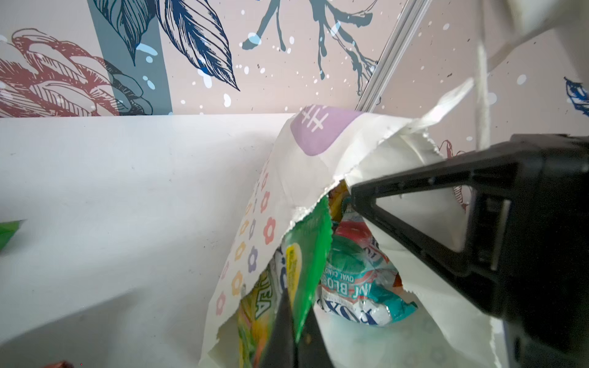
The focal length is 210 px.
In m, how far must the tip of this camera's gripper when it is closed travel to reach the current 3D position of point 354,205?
0.067

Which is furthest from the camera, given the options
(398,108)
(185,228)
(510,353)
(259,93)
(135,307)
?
(398,108)

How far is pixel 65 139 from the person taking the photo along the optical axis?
30.9 cm

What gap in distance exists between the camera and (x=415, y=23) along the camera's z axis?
1.763 ft

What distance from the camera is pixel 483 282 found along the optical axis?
0.288ft

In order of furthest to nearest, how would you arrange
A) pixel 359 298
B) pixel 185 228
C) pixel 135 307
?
pixel 185 228 → pixel 135 307 → pixel 359 298

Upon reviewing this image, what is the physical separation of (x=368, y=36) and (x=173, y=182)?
0.573m

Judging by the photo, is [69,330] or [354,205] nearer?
[354,205]

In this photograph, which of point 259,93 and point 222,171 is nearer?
point 222,171

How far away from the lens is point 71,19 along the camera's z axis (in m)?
0.291

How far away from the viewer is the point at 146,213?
269 mm

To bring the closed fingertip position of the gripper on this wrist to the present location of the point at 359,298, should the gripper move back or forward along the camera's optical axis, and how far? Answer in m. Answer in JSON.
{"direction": "forward", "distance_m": 0.082}

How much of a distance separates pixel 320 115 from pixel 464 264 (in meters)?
0.093

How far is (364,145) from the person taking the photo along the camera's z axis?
79 millimetres

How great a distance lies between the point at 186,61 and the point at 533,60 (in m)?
0.646

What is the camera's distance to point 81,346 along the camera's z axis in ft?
0.575

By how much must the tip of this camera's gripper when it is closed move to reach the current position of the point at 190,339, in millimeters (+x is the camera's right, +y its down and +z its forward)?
(-97, 92, 103)

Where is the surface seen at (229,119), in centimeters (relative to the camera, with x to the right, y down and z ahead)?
(-14.3, -12.6, 46.4)

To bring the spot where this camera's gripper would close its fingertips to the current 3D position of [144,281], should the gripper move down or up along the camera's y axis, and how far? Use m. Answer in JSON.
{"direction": "down", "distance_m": 0.050}

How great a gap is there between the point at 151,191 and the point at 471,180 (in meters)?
0.343

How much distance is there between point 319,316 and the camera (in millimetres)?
234

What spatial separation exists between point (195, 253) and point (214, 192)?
94 millimetres

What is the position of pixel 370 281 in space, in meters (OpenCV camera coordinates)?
(0.065, 0.080, 0.173)

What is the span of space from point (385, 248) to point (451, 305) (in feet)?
0.149

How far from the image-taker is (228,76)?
44.6 centimetres

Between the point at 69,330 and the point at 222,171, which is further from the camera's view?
the point at 222,171

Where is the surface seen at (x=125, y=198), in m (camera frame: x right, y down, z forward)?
(-0.223, 0.023, 0.274)
